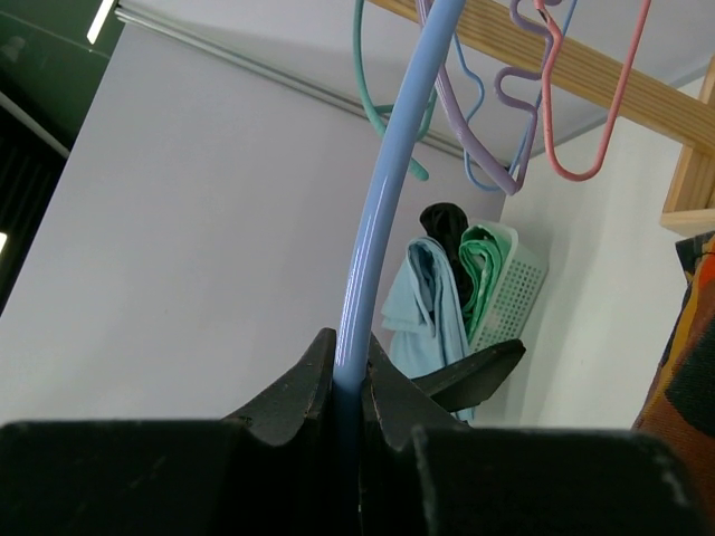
Q1. Please give distance of the green basket located at [508, 290] from the blue tube located at [385, 201].
A1. Close to 71.9 centimeters.

Q2. how much further is the spot at [47, 97] than the blue tube located at [385, 201] from the cam
A2. 226.3 centimeters.

Q3. Say how far the spot at [27, 194] is from the spot at [47, 97].
A3. About 82.0 centimeters, straight-line.

Q4. Estimate the real-world distance between the spot at [88, 187] and the spot at [396, 333].
A4. Best guess: 71.3 centimeters.

Q5. Please verify whether the lens is less than 200 centimeters from the spot at [27, 194]. Answer yes or no.
A5. no

Q6. Quick check: how far is the spot at [21, 249] from the spot at [151, 75]?
A6. About 262.5 centimeters, straight-line.

Q7. Farther one, the green basket located at [508, 290] or the spot at [348, 103]?
A7. The spot at [348, 103] is further.

